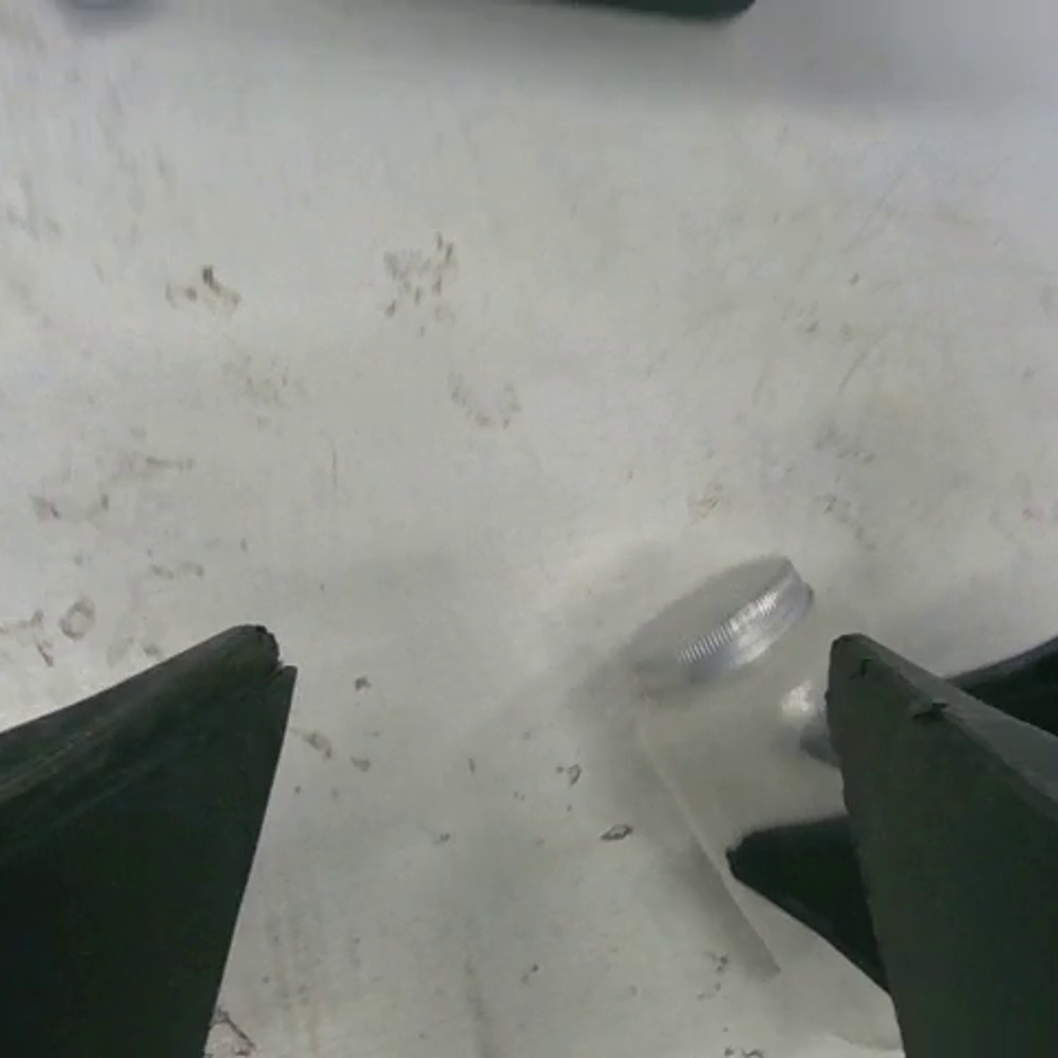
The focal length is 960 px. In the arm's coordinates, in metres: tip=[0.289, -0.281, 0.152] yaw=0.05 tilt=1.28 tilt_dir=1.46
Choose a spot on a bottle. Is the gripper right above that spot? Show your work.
Bottle: pixel (702, 706)
Going straight down, the gripper lands at: (336, 755)
Offset right in the image ≈ 0.114 m
Offset up in the image ≈ 0.022 m
Image right, in the arm's axes = (cos(yaw), sin(yaw)) = (cos(0.05), sin(0.05)) = (0.999, 0.050)
Image up, in the arm's axes = (-sin(yaw), cos(yaw)) = (-0.050, 0.999)
Move = offset right × image right + offset up × image up = 0.114 × (0.999, 0.050) + 0.022 × (-0.050, 0.999) = (0.113, 0.028) m
Goal = tip + move = (0.289, -0.281) + (0.113, 0.028) = (0.402, -0.253) m
Length of the move = √(0.113² + 0.028²) = 0.116 m
Lined up (within 0.02 m)? 0.116 ≥ 0.02, so no
